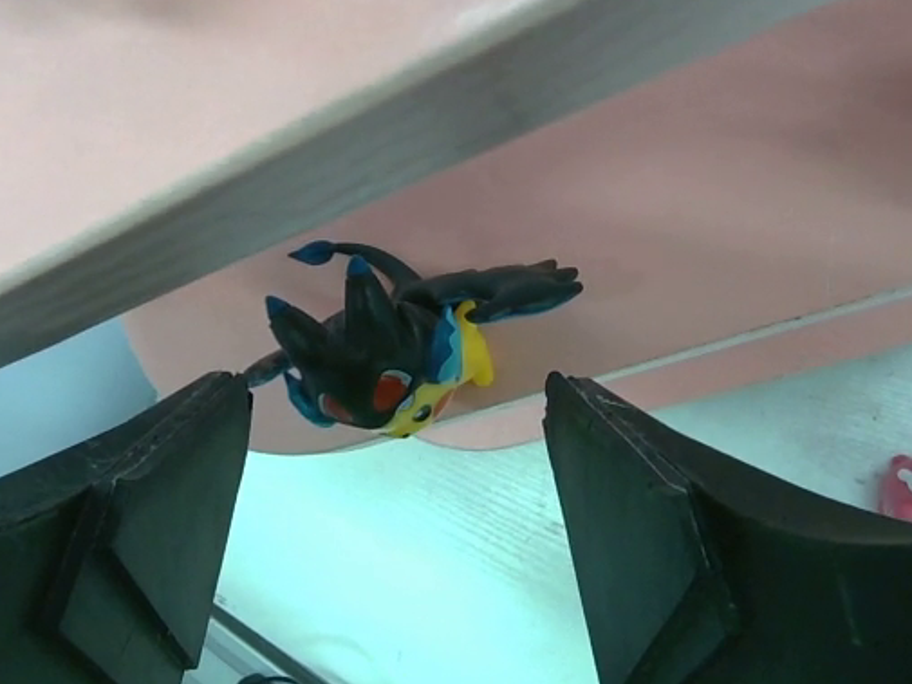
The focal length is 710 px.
Input: How far should you strafe to line up with the spiky toy?
Output: 0.2 cm right
